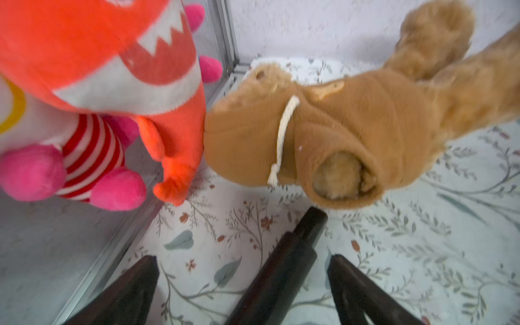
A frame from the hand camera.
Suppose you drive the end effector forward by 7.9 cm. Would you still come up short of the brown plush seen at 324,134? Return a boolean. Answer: False
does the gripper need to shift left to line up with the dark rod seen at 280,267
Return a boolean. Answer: False
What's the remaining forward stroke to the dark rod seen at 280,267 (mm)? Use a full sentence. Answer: The dark rod seen at 280,267 lies ahead of the gripper tips, along the gripper axis, by 24 mm.
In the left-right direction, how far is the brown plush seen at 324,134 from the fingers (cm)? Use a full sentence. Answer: The horizontal offset in the image from the tool tip to the brown plush seen at 324,134 is 4.3 cm right.
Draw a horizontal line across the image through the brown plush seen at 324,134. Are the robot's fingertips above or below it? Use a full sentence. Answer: In the image, the robot's fingertips are below the brown plush seen at 324,134.
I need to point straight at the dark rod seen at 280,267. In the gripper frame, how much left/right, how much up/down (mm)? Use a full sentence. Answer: In the gripper frame, pointing the fingers straight at the dark rod seen at 280,267 calls for a shift of 22 mm right and 38 mm down.
